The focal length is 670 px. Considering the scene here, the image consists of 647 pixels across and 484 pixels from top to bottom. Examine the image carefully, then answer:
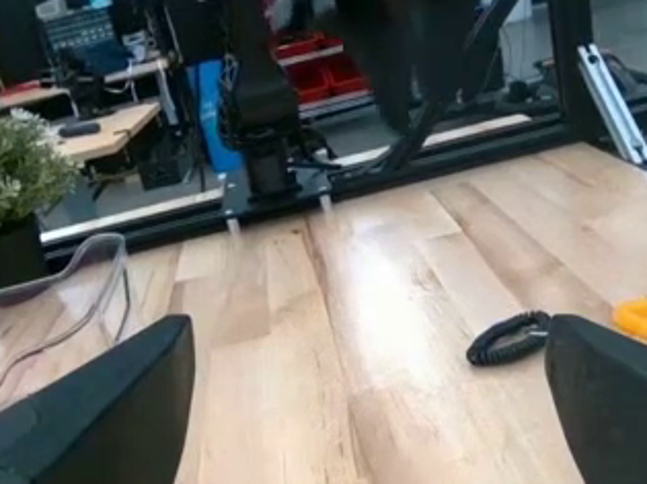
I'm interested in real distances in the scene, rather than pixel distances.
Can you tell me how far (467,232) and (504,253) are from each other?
2.36 inches

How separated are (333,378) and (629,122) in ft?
1.463

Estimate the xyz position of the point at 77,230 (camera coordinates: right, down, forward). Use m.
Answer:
(-0.293, -0.014, 0.787)

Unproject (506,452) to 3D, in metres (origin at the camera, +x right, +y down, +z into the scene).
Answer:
(0.094, 0.108, 0.343)

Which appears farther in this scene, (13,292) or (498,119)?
(498,119)

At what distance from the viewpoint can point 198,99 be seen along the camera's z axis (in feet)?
11.296

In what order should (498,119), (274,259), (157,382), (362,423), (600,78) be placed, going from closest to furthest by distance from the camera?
(157,382)
(362,423)
(274,259)
(600,78)
(498,119)

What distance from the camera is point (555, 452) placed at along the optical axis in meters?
0.336

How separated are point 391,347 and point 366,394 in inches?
2.08

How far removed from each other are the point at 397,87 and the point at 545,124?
482 millimetres

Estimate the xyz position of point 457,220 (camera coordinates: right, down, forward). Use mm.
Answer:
(127, -21, 634)

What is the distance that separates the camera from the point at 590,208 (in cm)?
59.2

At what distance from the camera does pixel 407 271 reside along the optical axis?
1.834 feet

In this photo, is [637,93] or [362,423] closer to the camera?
[362,423]

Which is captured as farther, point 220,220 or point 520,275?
point 220,220

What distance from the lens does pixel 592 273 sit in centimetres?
48.9

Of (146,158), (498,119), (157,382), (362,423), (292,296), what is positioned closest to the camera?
(157,382)

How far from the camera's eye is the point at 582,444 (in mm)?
96

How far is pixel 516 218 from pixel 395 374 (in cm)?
24.5

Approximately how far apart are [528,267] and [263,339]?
211 millimetres

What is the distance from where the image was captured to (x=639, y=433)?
8.2cm

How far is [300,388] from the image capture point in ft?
1.435

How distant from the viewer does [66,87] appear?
3313mm
